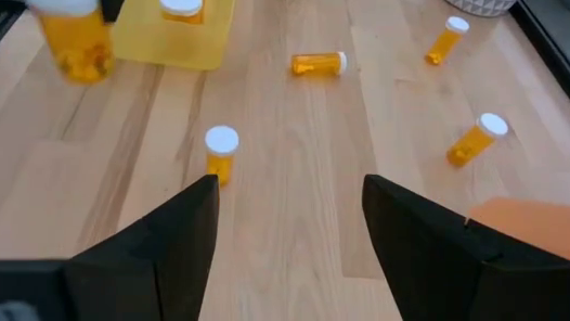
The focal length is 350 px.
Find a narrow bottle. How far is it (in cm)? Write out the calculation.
Pixel: (455, 29)
Edge pixels: (433, 64), (461, 18)
Apparent span = √((461 − 433)² + (64 − 18)²) = 54 px
Physical span ≈ 6.5 cm
Distance from the camera = focal length × physical span / apparent span = 350 × 6.5 / 54 = 42.1 cm
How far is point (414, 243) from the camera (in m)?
0.077
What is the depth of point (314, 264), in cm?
28.7
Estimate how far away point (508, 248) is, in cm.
6.2
